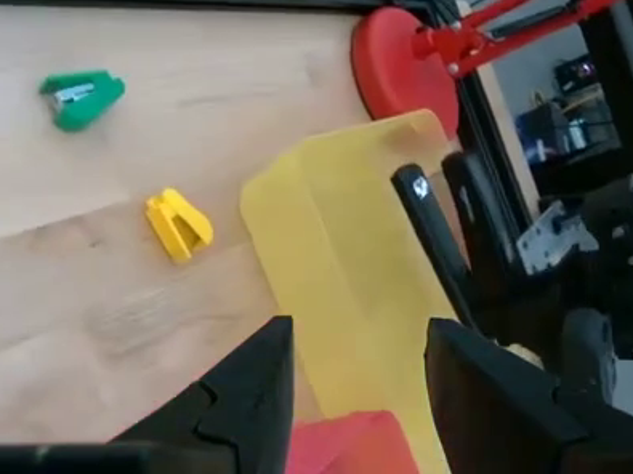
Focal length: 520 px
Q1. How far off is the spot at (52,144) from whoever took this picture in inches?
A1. 10.2 inches

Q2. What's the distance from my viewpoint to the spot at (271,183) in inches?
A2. 12.2 inches

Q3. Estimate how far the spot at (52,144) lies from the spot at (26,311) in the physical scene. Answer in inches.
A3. 3.3 inches

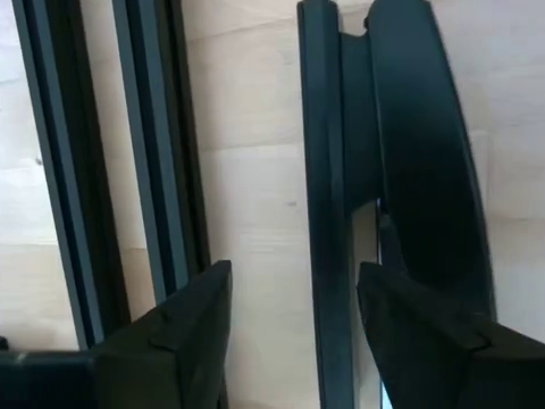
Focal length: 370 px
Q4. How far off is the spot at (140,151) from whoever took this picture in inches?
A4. 6.1 inches

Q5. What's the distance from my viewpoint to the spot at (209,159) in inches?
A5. 6.5 inches

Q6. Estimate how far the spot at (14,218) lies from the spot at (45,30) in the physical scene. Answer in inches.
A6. 4.1 inches

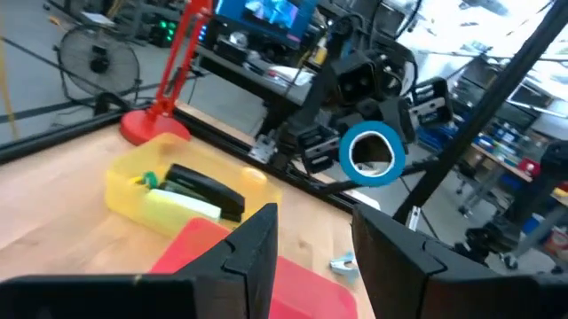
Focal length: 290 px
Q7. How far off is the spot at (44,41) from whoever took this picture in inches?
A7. 110.8 inches

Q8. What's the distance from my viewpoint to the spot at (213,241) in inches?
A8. 15.7 inches

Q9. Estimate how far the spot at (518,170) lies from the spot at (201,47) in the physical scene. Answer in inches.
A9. 171.7 inches

